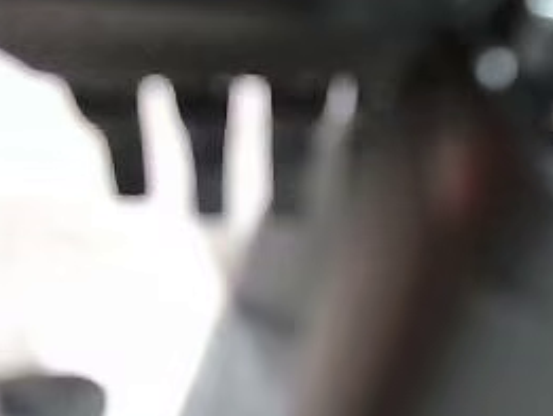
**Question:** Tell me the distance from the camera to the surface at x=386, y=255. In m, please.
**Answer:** 0.066

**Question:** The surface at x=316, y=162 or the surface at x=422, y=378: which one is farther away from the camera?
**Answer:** surface at x=316, y=162

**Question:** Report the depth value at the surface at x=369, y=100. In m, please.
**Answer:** 0.069

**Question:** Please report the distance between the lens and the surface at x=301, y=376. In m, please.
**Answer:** 0.080

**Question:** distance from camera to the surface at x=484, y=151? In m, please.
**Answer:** 0.056

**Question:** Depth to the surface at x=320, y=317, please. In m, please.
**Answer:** 0.077

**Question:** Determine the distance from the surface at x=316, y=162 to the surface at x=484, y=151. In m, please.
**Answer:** 0.071

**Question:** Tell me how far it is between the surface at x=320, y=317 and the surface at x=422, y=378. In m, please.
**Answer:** 0.016

